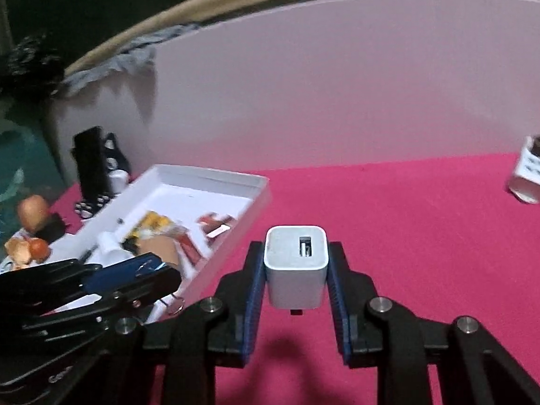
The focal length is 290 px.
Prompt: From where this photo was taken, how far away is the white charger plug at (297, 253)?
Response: 4.4 inches.

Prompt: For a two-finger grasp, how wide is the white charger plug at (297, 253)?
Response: 0.9 inches.

